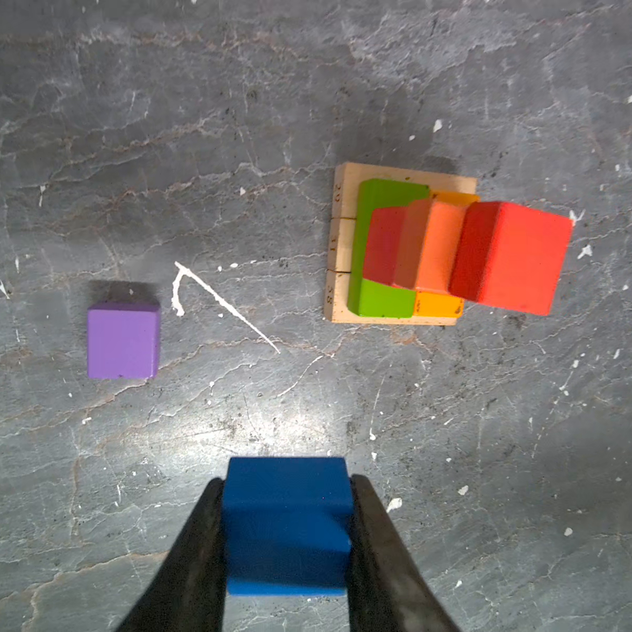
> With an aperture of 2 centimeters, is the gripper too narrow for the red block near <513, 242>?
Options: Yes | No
Yes
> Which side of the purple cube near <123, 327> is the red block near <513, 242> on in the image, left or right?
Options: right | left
right
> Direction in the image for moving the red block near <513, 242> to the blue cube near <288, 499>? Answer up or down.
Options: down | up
down
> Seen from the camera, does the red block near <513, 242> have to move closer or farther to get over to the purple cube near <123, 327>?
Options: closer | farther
farther
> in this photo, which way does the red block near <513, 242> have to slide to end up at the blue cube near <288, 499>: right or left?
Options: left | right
left
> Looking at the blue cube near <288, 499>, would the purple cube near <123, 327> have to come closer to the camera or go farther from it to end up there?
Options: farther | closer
closer
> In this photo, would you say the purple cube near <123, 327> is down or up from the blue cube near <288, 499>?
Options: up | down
up
